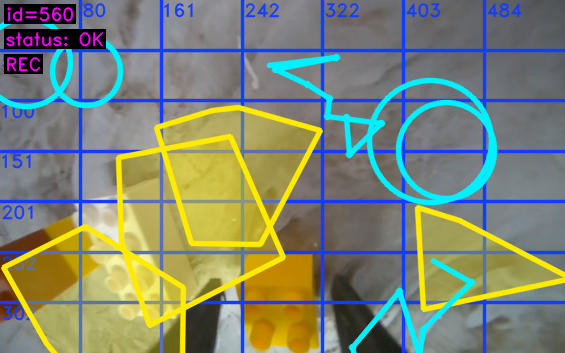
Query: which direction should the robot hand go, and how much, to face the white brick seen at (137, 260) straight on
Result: Left 6.7 centimeters, up 1.3 centimeters
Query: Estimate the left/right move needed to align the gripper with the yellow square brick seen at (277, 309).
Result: Left 0.1 centimeters
